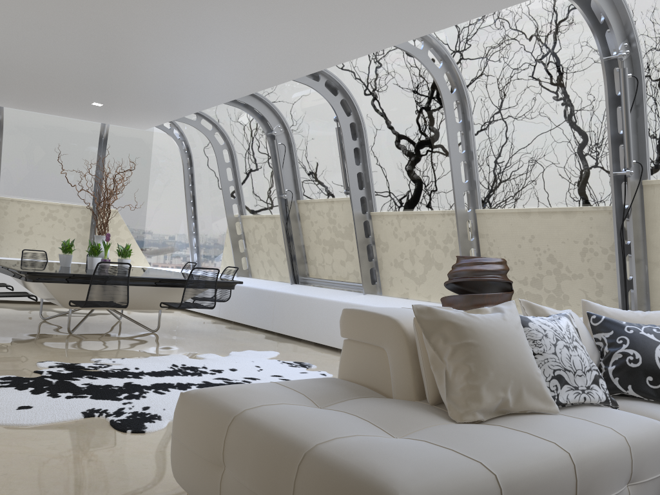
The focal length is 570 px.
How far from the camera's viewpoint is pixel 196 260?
1100cm

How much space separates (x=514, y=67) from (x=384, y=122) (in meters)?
1.78

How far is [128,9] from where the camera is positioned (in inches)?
174

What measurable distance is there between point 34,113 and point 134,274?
4206mm

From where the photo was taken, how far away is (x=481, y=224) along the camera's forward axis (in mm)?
5757

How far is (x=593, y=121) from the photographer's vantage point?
4766 millimetres

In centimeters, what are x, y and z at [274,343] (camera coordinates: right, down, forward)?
(-70, 122, 723)

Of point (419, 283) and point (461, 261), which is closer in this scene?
point (461, 261)

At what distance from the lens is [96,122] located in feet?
28.1

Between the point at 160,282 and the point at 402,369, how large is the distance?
4.36 meters

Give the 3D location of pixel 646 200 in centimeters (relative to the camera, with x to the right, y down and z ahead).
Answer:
(250, -37, 451)

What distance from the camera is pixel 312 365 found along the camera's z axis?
231 inches

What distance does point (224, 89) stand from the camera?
633 centimetres

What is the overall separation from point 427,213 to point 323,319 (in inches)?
76.6

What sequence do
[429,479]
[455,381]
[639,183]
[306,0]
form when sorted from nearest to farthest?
[429,479]
[455,381]
[306,0]
[639,183]

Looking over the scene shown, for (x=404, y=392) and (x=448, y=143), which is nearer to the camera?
(x=404, y=392)

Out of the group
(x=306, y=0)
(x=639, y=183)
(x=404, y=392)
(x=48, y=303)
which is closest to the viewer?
(x=404, y=392)

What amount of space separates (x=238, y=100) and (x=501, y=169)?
12.0 feet

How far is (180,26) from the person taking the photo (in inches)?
183

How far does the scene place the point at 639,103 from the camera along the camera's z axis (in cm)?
445

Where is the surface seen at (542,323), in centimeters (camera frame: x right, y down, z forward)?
(106, 38, 287)

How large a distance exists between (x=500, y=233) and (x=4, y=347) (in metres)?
4.98

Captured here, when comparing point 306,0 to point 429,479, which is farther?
point 306,0
